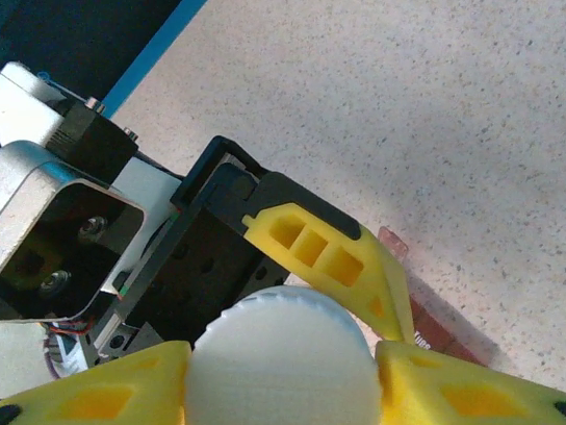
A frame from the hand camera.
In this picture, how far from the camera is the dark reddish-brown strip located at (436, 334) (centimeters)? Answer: Depth: 29.3 cm.
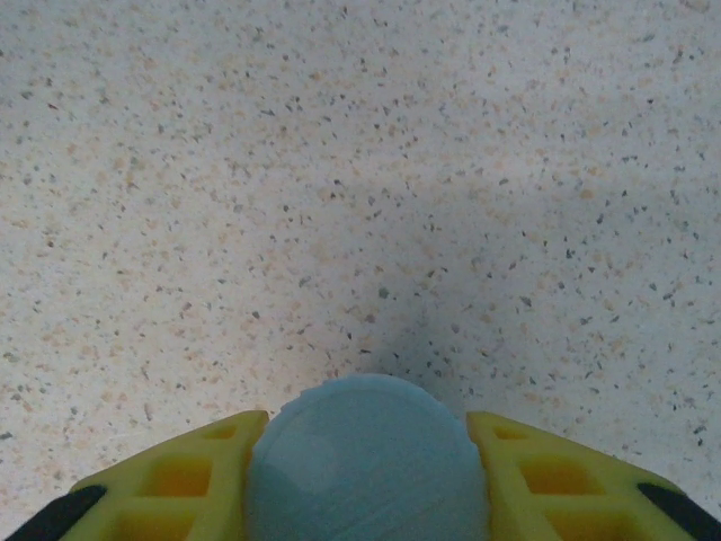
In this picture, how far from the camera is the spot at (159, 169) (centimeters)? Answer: Depth: 16.6 cm.
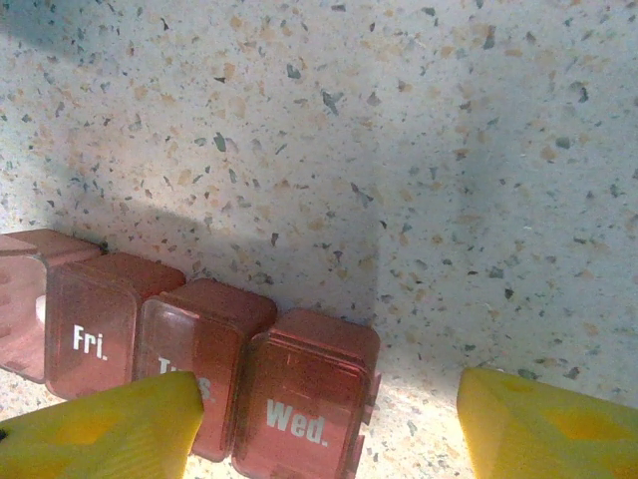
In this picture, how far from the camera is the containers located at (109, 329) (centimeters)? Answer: Depth: 9.7 cm.
